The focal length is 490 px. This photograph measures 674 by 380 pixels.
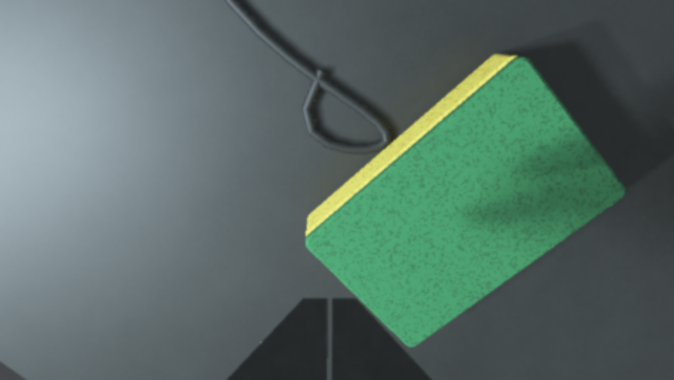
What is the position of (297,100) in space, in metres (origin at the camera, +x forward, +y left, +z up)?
(0.185, 0.015, 0.034)

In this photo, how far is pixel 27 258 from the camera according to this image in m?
0.202

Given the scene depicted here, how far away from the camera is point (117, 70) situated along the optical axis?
7.08 inches

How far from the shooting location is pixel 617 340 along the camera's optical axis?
22.0 cm

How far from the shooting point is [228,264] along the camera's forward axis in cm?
20.5

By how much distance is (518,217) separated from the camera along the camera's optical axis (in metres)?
0.172

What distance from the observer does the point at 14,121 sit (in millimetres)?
185

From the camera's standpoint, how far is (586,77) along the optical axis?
0.184m

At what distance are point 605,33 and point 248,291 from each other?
0.169m

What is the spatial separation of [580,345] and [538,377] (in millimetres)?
24

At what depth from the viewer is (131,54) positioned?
0.585ft

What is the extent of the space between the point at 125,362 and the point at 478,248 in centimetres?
16.7

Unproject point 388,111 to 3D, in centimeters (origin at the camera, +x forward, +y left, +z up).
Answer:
(18.7, -1.9, 2.9)

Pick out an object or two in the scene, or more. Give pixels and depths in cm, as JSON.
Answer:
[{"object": "sponge", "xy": [462, 199], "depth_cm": 16.9}]
